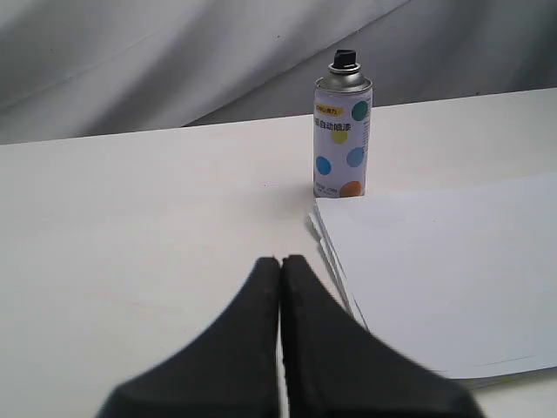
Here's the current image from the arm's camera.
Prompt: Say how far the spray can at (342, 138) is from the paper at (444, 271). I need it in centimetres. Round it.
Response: about 16 centimetres

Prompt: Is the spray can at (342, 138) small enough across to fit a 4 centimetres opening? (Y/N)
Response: N

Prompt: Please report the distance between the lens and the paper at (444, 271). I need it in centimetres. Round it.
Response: about 37 centimetres

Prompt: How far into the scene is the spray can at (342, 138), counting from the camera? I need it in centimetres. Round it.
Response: about 44 centimetres

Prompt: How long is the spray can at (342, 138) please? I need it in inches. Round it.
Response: about 6 inches

